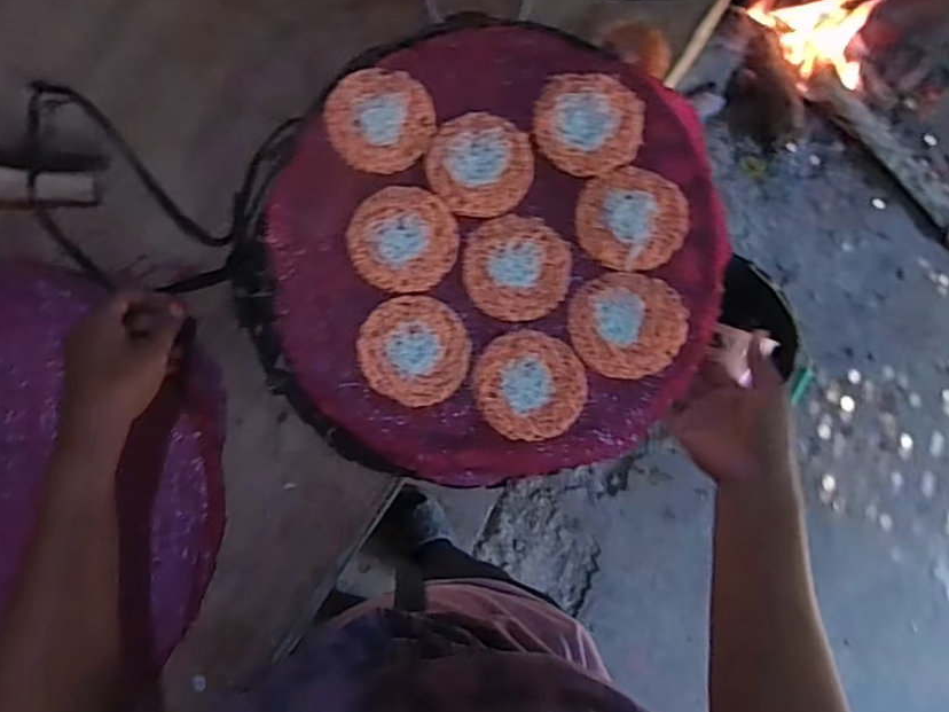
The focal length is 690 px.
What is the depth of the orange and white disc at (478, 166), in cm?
53.5
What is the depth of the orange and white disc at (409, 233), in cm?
52.2
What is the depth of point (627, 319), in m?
0.510
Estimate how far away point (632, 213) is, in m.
0.520
